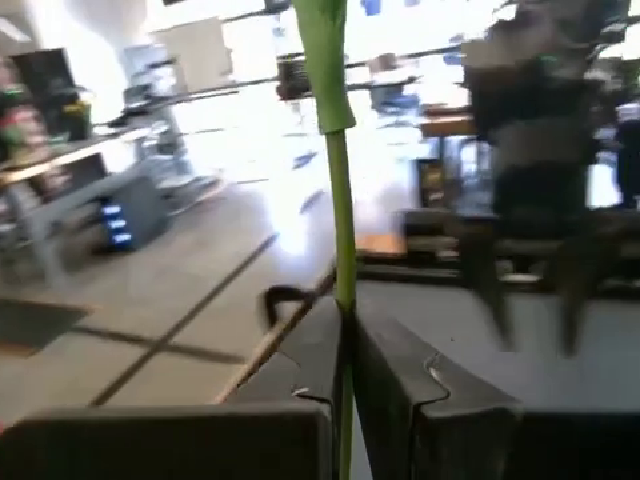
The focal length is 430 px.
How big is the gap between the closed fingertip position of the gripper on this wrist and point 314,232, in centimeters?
302.7

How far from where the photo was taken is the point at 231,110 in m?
4.747

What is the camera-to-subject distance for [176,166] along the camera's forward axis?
458.4 centimetres

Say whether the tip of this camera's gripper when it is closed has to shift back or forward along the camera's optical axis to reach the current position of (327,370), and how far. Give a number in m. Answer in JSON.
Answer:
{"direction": "back", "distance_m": 0.042}

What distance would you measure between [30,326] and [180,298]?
91.4 centimetres

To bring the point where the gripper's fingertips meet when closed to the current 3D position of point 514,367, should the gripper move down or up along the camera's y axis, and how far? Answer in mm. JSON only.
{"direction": "down", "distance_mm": 138}

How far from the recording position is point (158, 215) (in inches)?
139.25

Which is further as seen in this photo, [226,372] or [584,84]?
[226,372]

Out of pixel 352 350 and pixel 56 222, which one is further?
pixel 56 222

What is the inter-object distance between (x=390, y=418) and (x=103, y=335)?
2582 mm

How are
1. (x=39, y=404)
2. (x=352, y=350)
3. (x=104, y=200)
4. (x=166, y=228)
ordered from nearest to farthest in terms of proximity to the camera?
(x=352, y=350) < (x=39, y=404) < (x=104, y=200) < (x=166, y=228)

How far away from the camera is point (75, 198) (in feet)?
10.105

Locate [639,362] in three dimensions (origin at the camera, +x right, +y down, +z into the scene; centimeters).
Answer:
(37.7, 14.5, 51.7)

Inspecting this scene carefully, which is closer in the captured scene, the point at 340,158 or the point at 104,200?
the point at 340,158

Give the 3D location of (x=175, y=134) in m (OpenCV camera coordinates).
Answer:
(-1.507, -1.101, 4.440)

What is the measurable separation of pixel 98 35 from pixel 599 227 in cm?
457.3

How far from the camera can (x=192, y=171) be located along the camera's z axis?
465.6cm

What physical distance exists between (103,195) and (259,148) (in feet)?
6.875

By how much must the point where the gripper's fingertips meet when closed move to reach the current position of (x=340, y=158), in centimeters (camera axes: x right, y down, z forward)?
(-0.2, -3.9, -1.0)

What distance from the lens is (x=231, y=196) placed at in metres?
4.180

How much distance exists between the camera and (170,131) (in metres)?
4.390

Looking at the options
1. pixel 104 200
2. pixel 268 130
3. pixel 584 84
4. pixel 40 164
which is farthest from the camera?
pixel 268 130

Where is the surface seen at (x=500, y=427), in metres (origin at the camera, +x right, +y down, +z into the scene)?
(0.016, 0.016, 0.038)

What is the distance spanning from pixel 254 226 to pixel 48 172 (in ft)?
4.937

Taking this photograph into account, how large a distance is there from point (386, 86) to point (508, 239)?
160.39 inches

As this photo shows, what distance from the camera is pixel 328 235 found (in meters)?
3.047

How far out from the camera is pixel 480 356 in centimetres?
56.9
